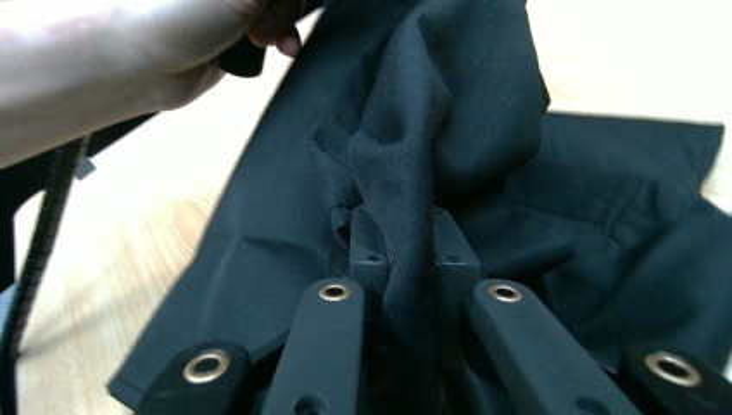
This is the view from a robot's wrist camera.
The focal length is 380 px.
Find the depth of the garment located at x=606, y=208. Round it. Write numbers in words.
Nineteen centimetres.

From this vantage point, how far off is the surface at x=25, y=363? Round it. Write numbers in words.
Twenty-five centimetres.

What's the camera depth reading for the surface at x=620, y=118? Round it. Write numbers in words.
Twenty-two centimetres.

Estimate how far from the lens the surface at x=111, y=396 is. Round it. Write numbers in words.
Twenty-one centimetres.

Which object, the surface at x=593, y=156 or the surface at x=289, y=42, has more distance to the camera?
The surface at x=593, y=156.

